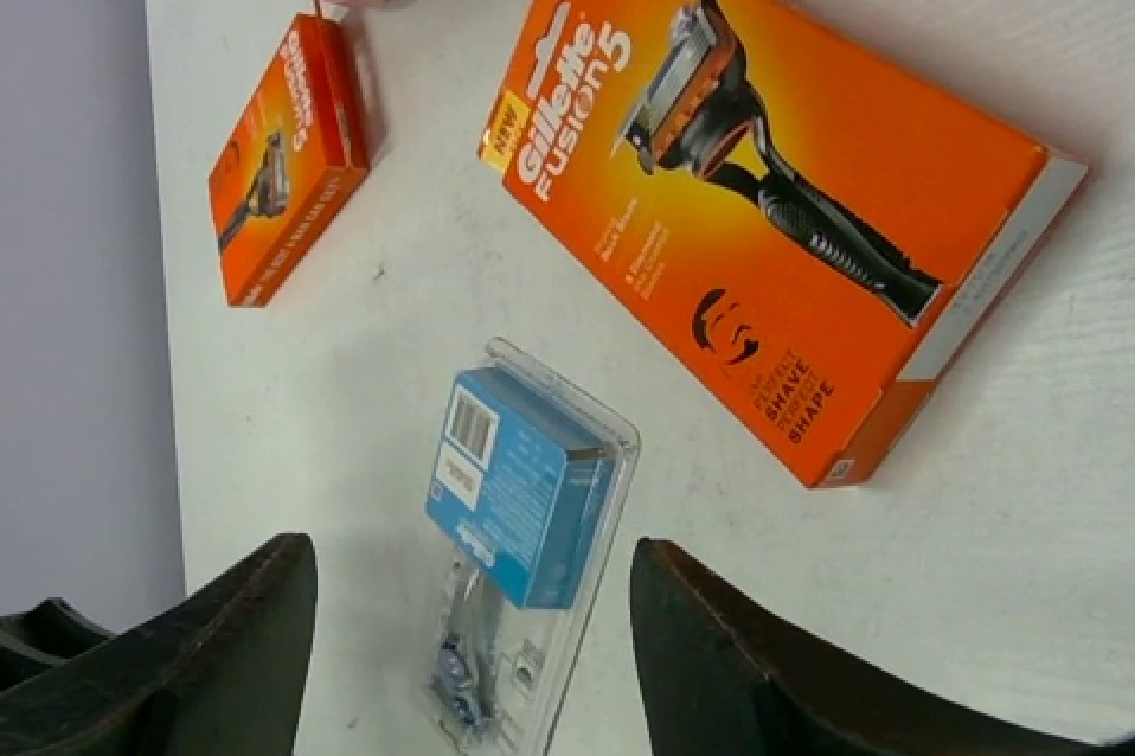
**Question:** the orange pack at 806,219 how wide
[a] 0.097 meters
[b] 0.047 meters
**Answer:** a

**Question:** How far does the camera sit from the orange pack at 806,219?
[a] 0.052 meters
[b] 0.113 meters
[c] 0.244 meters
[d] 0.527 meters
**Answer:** c

